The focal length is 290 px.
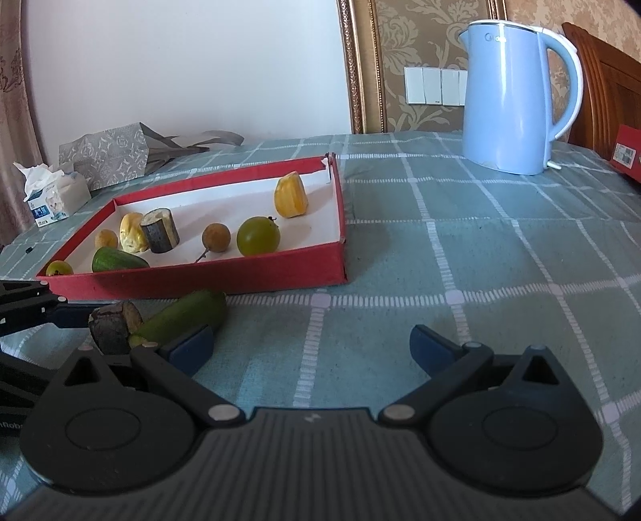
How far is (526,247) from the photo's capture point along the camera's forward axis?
0.706ft

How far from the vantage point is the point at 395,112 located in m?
0.624

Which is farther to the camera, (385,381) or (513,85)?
(513,85)

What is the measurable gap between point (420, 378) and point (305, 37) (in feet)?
2.571

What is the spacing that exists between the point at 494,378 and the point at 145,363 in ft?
0.349

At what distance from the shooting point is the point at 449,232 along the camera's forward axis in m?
0.249

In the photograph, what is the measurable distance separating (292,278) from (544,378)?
6.42 inches

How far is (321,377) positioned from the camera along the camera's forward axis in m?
0.151

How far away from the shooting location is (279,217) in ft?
0.990

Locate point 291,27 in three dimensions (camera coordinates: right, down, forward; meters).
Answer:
(-0.051, -0.580, 0.606)

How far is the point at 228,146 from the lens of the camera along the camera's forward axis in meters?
0.630

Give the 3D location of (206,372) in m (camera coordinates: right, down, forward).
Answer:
(-0.062, 0.070, 0.160)

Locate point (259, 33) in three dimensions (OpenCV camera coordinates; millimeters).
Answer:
(-136, -578, 619)

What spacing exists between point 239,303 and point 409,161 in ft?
1.107

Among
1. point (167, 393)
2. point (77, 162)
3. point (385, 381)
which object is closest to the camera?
point (167, 393)

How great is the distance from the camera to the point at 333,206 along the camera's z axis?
0.301m

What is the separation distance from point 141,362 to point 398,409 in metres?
0.070

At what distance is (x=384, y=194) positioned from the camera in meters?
0.329

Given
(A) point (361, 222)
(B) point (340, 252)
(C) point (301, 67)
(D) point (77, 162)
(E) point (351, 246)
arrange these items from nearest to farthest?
(B) point (340, 252) → (E) point (351, 246) → (A) point (361, 222) → (D) point (77, 162) → (C) point (301, 67)

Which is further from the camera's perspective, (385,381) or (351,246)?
(351,246)

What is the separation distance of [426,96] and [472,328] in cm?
61.9

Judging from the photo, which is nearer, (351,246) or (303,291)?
(303,291)

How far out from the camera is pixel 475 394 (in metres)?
0.057
